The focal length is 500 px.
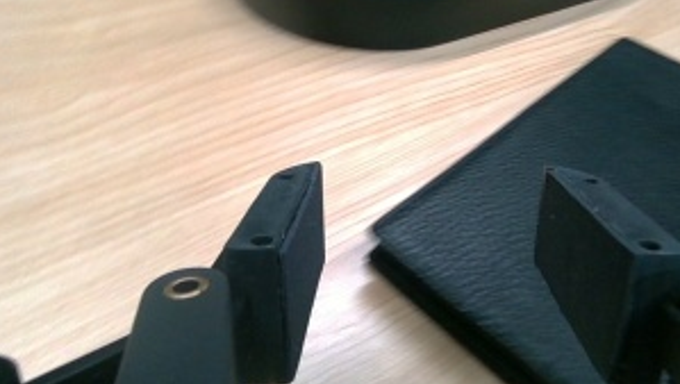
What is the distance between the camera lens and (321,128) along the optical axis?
20.3 cm

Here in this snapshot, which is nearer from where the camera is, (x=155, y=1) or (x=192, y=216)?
(x=192, y=216)

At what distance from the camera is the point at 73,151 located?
7.37 inches

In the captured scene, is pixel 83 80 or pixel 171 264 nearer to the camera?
pixel 171 264

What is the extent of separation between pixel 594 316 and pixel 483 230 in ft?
0.272

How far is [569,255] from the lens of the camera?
0.084m

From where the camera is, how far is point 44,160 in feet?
0.600

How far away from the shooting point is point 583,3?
29.5cm

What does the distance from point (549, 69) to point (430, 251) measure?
0.146 metres

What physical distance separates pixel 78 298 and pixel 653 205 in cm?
19.2

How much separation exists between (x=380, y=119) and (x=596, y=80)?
4.26 inches

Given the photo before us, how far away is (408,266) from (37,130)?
14.8 centimetres

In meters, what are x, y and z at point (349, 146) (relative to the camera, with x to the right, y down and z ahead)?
(0.004, -0.018, 0.196)

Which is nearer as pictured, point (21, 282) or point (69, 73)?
point (21, 282)

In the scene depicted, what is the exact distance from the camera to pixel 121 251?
15.9 centimetres

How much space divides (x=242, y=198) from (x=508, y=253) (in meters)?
0.091

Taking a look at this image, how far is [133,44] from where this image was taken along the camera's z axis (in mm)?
235

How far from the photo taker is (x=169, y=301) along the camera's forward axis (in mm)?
67

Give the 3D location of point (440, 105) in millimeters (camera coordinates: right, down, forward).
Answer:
(45, -39, 217)

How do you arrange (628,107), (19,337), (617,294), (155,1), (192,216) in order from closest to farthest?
1. (617,294)
2. (19,337)
3. (192,216)
4. (628,107)
5. (155,1)

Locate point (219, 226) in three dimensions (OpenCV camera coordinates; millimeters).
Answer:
(-39, 11, 167)

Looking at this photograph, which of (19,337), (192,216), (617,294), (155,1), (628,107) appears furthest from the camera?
(155,1)

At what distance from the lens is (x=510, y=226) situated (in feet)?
0.527
